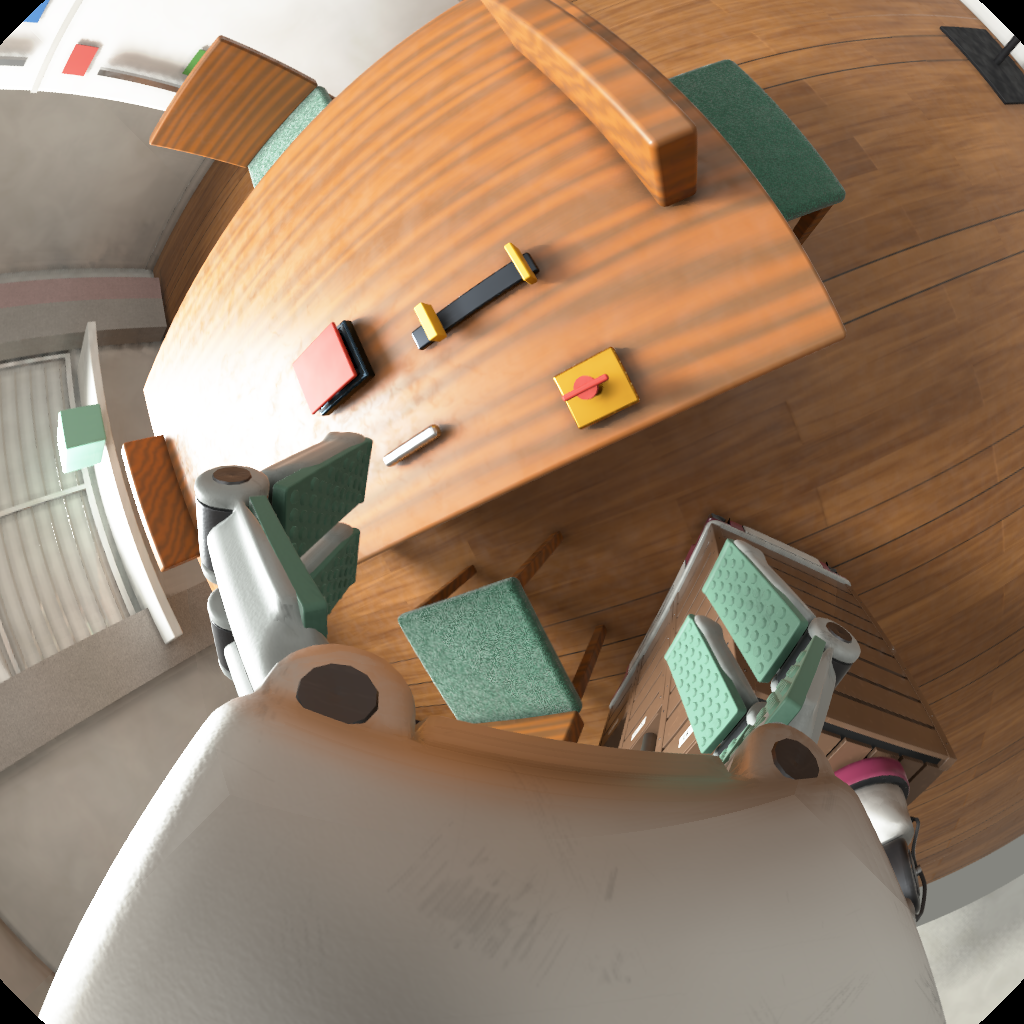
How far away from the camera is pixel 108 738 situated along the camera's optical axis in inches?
47.15

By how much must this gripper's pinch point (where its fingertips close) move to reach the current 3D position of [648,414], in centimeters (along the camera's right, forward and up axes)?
(16.9, 38.3, 14.2)

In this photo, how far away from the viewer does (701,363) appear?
0.467 metres

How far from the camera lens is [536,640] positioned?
3.362 ft

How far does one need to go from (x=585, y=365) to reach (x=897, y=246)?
1285 mm

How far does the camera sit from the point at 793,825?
28mm

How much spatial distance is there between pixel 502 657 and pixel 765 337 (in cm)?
96.0

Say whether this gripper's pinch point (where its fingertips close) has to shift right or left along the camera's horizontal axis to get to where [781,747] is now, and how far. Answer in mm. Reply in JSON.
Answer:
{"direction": "right", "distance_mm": 27}

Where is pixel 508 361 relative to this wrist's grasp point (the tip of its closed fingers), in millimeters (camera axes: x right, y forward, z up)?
(-13, 435, 228)

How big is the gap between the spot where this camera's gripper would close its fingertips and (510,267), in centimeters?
52.0

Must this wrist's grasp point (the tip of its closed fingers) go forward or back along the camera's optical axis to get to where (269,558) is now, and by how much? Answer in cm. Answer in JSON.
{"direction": "back", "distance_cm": 7.5}

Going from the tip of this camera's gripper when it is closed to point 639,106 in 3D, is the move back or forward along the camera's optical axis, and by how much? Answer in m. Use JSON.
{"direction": "forward", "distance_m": 0.138}

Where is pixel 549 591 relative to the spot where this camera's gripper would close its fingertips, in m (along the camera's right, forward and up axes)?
(0.128, 1.360, -0.272)

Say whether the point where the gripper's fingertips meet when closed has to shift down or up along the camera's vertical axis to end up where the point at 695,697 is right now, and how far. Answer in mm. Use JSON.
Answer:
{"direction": "down", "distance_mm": 42}

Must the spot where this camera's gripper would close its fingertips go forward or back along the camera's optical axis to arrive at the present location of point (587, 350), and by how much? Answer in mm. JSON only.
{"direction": "forward", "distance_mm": 390}

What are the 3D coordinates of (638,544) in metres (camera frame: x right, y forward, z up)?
(0.412, 1.315, -0.106)

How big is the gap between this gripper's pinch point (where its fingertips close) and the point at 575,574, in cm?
133.5

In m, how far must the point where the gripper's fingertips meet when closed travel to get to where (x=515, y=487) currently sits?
0.491

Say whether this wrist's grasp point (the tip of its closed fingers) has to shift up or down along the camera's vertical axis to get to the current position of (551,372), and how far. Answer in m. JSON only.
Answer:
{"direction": "up", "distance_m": 0.205}

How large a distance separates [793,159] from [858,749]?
1067 millimetres
